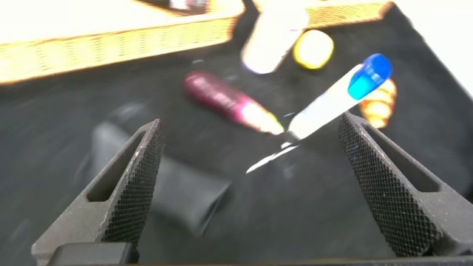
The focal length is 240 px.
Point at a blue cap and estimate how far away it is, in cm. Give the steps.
Location: (373, 74)
Opposite edges: (350, 95), (387, 58)
Size in pixels = √((387 - 350)² + (95 - 58)²) = 52 px
Physical size ≈ 6.1 cm
Depth = focal length × physical size / size in pixels = 240 × 6.1 / 52 = 28.2 cm
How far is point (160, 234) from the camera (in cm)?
27.9
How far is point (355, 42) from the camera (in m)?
0.576
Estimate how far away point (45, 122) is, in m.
0.288
